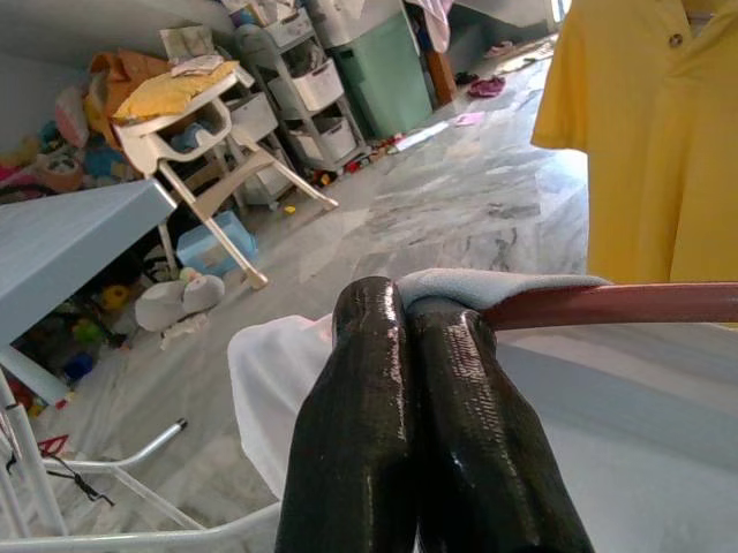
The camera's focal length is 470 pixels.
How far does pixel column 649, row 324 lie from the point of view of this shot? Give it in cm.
9.9 centimeters.
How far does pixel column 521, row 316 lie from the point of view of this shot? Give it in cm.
9.6 centimeters.
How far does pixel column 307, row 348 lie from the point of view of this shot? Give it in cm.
12.8 centimeters.
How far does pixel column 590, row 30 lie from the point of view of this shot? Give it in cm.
57.4 centimeters.
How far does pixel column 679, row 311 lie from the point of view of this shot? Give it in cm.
9.2 centimeters.
